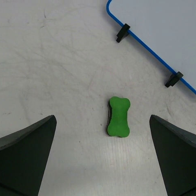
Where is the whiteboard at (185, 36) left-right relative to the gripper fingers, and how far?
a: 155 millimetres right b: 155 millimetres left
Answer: a
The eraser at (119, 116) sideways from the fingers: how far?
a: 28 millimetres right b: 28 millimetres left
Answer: a
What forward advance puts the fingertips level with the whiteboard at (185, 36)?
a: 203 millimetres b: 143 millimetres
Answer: a
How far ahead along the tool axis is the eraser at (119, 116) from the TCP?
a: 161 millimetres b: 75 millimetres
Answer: b
